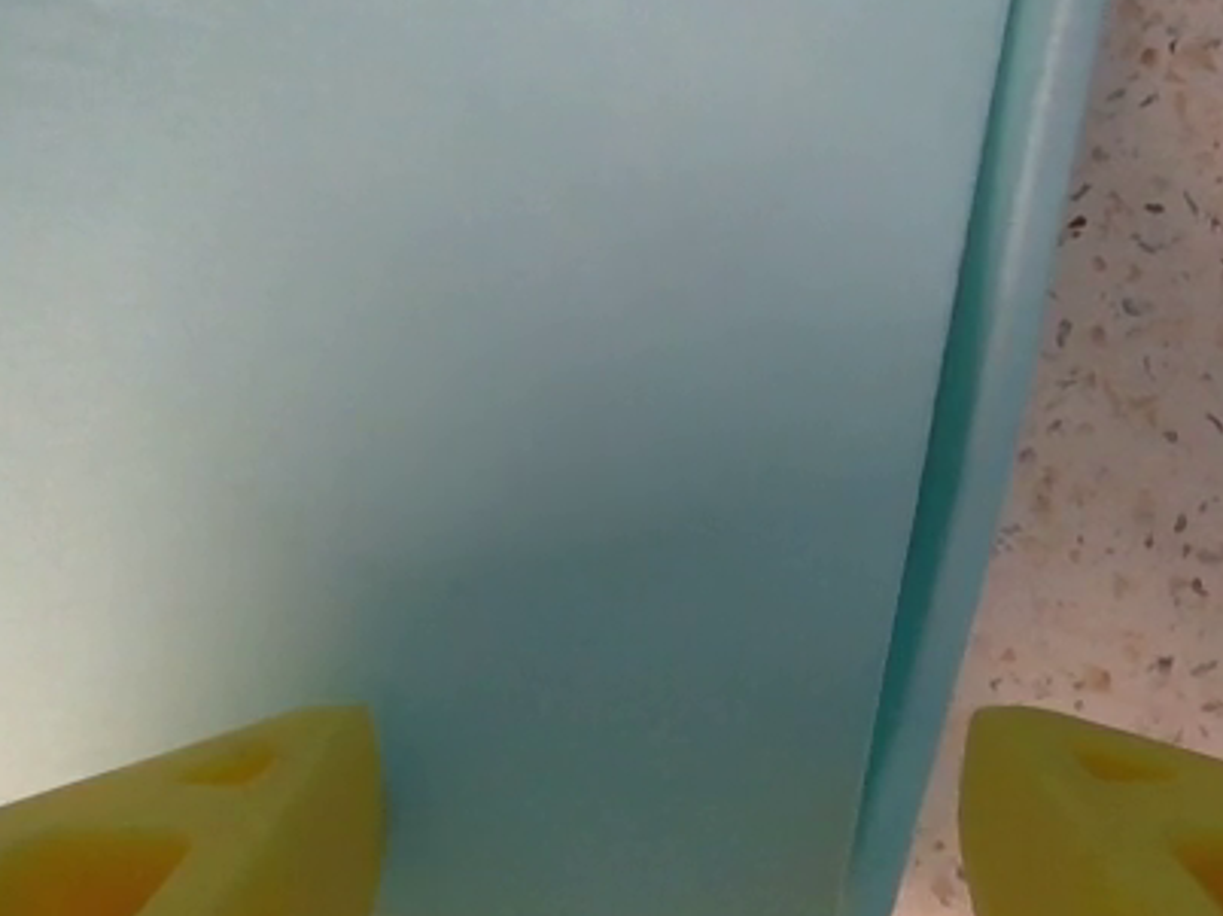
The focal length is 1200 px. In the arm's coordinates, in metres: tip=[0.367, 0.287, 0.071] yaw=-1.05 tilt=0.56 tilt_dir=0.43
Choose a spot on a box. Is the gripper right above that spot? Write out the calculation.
Box: pixel (287, 281)
Going straight down, the gripper lands at: (661, 722)
Offset right in the picture ≈ -0.034 m
Offset up in the picture ≈ 0.040 m
Picture right, in the arm's axes = (cos(yaw), sin(yaw)) = (cos(-1.05), sin(-1.05)) = (0.498, -0.867)
Picture up, in the arm's axes = (-sin(yaw), cos(yaw)) = (0.867, 0.498)
Move = offset right × picture right + offset up × picture up = -0.034 × (0.498, -0.867) + 0.040 × (0.867, 0.498) = (0.018, 0.049) m
Target = tip + move = (0.367, 0.287) + (0.018, 0.049) = (0.385, 0.336) m
Length of the move = √(0.018² + 0.049²) = 0.052 m
Lined up (within 0.02 m)? 0.052 ≥ 0.02, so no
